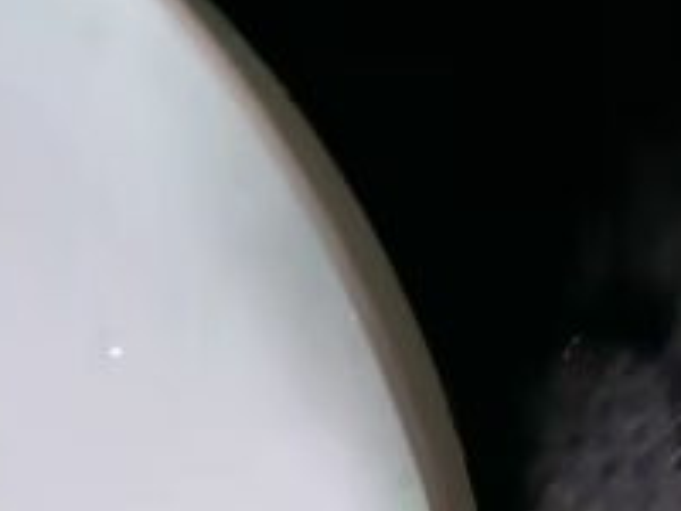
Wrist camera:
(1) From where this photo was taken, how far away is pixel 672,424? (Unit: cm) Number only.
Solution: 14
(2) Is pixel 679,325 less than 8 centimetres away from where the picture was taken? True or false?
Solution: False.
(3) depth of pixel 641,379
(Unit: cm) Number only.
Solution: 14
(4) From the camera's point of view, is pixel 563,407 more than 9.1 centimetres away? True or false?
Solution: True.
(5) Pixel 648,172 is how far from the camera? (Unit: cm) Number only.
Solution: 14
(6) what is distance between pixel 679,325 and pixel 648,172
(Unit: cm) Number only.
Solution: 2
